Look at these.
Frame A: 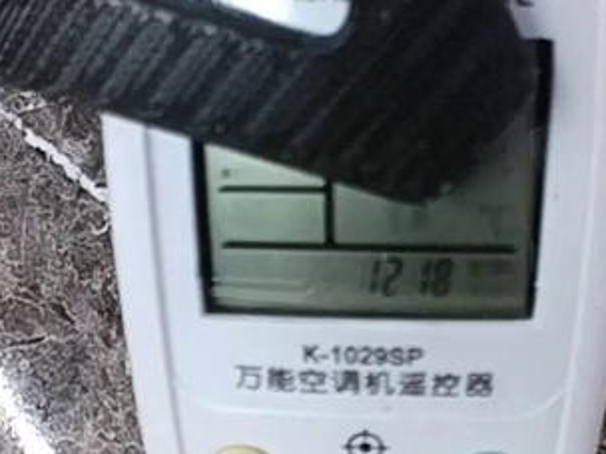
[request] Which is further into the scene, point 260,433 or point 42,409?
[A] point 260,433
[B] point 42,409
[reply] B
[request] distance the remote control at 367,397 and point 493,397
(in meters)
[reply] 0.012 metres.
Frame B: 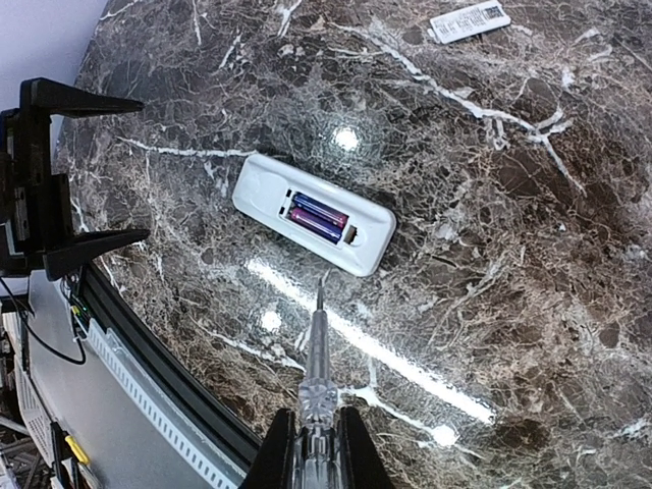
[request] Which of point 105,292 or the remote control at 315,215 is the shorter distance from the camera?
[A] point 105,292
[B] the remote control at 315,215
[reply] B
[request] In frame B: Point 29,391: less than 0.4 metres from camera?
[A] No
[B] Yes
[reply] A
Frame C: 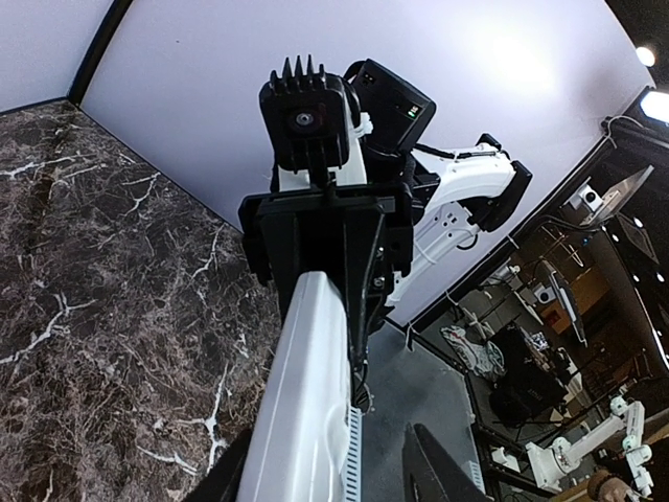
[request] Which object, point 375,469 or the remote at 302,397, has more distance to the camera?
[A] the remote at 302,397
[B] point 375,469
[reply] B
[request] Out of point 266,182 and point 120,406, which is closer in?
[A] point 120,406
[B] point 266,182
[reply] A
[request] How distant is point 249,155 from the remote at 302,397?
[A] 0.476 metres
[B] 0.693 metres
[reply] B
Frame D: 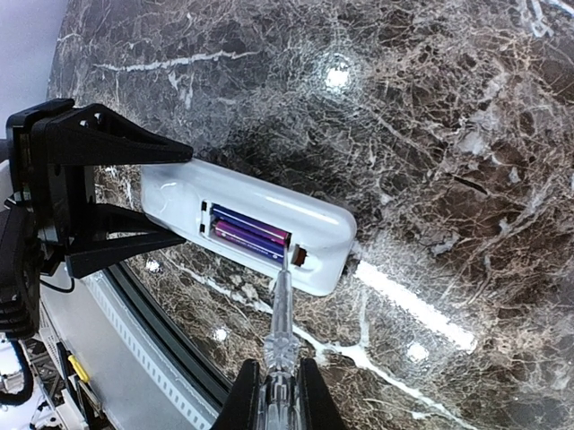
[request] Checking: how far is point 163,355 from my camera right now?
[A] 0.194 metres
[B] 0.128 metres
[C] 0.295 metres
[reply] C
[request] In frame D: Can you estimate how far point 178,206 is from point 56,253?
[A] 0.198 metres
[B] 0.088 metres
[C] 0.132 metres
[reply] B
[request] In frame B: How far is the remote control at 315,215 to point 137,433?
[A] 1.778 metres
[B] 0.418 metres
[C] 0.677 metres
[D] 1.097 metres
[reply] B
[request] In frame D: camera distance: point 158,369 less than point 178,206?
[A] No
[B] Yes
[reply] A
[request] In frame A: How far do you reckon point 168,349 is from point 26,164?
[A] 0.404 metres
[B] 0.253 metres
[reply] B
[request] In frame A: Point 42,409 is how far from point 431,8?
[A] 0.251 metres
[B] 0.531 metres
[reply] A
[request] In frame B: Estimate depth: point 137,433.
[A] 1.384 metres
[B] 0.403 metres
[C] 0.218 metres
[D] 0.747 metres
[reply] B
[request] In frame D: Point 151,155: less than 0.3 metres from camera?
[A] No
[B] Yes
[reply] B
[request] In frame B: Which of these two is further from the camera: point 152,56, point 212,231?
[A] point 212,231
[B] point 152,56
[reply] B
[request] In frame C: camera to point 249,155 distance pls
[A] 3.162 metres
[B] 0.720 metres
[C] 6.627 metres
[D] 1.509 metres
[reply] B
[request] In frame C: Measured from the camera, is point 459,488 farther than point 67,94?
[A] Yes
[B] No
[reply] B
